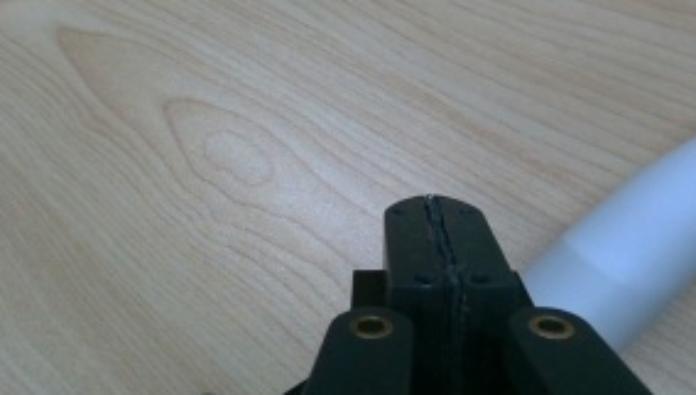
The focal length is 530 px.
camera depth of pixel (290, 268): 0.135 m.
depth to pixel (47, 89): 0.177 m.
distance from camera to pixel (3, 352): 0.140 m.
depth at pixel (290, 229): 0.139 m.
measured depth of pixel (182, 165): 0.154 m.
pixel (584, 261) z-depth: 0.093 m.
